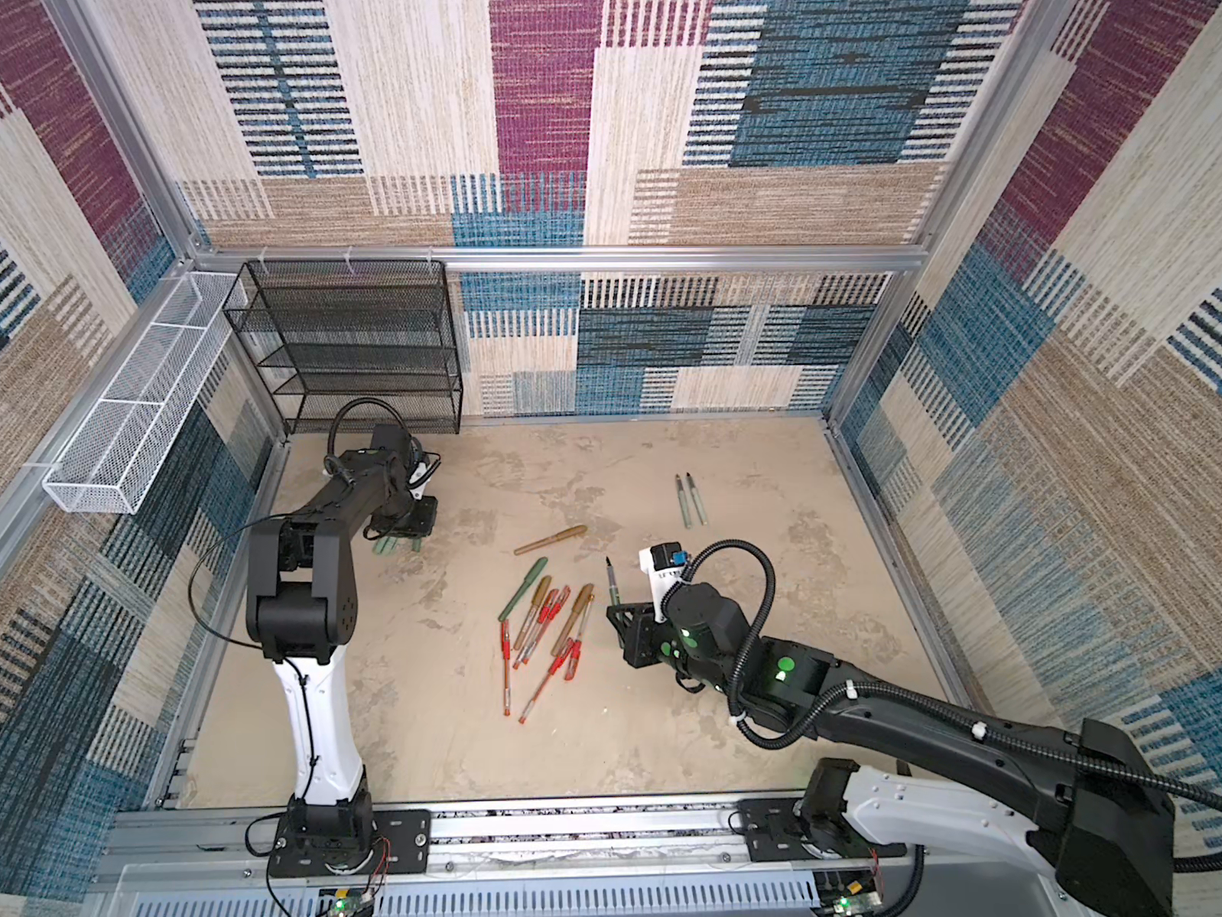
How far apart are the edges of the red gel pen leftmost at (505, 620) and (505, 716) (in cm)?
14.5
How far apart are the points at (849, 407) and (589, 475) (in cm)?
57.5
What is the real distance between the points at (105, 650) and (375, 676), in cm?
35.2
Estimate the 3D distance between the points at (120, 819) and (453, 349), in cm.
85.6
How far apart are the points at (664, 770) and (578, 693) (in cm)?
15.7
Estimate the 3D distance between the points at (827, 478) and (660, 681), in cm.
54.6
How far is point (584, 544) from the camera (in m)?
1.038
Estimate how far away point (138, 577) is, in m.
0.828
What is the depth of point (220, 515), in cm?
104.3
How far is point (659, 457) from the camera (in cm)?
116.1
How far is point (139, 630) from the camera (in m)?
0.830
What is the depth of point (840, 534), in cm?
104.3
